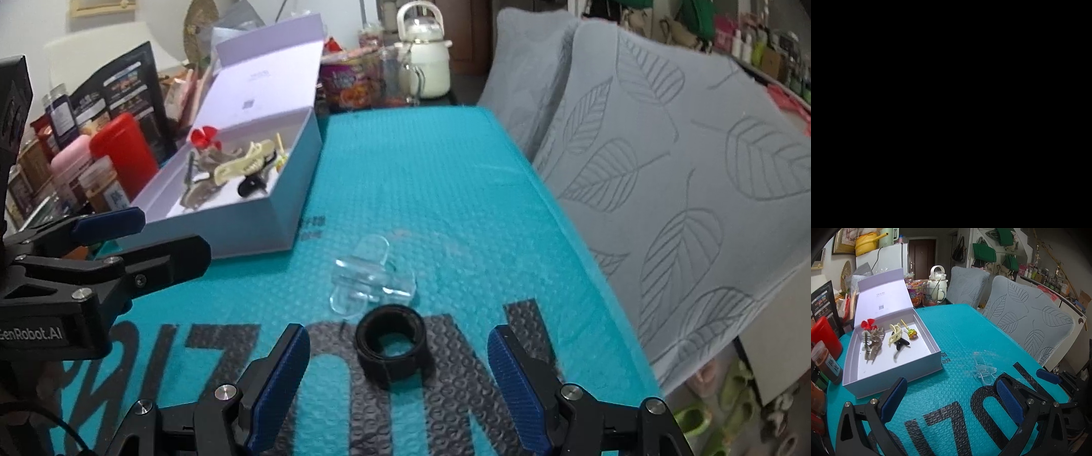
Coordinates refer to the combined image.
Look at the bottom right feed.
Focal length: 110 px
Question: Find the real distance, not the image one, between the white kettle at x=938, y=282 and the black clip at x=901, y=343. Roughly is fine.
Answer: 345mm

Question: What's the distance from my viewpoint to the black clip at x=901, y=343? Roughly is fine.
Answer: 276mm

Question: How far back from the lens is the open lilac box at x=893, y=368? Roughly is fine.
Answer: 164mm

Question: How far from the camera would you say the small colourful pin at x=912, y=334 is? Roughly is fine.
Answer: 288mm

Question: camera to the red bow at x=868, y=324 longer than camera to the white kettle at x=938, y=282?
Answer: no

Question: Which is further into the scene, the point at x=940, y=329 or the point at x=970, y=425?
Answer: the point at x=940, y=329

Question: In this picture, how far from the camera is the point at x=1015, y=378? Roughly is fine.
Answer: 226mm

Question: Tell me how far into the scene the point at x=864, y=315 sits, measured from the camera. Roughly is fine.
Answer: 270mm

